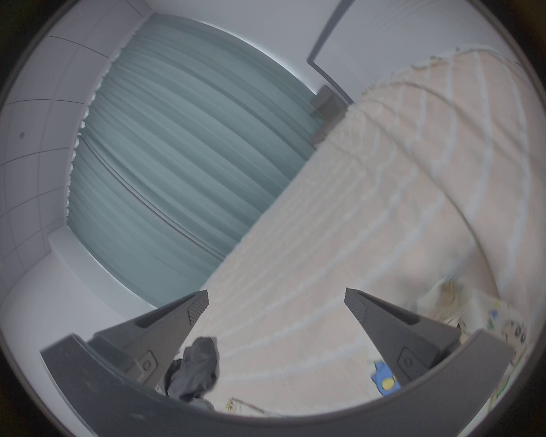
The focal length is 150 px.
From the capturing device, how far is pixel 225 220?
52.55 inches

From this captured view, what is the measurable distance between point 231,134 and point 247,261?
3.295 feet

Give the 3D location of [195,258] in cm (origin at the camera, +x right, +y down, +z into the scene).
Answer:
(-83.7, 42.9, 144.8)

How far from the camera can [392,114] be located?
0.820 ft

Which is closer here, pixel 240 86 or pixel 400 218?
pixel 400 218

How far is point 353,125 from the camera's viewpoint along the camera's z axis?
0.420 m

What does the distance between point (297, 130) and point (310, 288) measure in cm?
125.4

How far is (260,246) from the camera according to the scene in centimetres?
66.2

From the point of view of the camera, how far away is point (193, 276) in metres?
1.535

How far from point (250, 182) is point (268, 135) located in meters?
0.426

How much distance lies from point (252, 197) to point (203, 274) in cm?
106.6

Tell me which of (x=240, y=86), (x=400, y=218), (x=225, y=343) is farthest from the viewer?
(x=240, y=86)

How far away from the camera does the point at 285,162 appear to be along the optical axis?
3.981ft

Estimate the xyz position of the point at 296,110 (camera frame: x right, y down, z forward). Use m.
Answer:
(0.201, -0.925, 1.084)

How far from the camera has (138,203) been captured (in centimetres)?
117.1

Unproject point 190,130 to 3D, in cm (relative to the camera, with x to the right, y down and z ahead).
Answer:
(-68.8, -73.7, 102.0)

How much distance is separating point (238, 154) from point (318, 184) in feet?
2.797

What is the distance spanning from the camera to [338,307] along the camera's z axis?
0.204 m

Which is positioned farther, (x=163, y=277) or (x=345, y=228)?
(x=163, y=277)

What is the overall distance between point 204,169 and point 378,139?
48.32 inches

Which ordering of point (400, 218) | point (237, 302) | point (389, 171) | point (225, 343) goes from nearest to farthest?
point (400, 218) → point (389, 171) → point (225, 343) → point (237, 302)

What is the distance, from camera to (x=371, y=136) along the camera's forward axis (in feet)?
1.106

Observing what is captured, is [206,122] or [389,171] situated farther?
[206,122]
